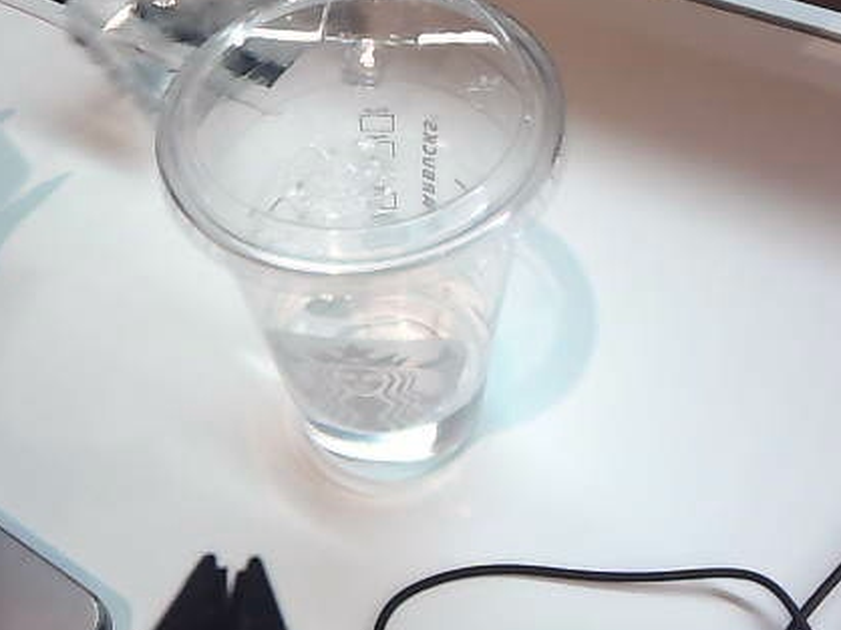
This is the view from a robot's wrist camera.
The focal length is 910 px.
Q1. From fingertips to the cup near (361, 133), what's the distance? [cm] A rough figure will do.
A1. 13 centimeters

